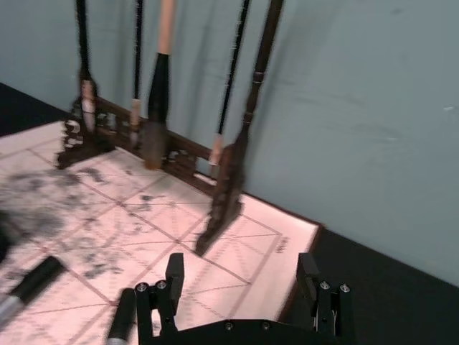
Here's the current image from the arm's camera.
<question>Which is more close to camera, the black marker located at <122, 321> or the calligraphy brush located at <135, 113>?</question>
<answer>the black marker</answer>
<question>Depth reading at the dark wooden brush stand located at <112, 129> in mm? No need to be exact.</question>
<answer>about 429 millimetres</answer>
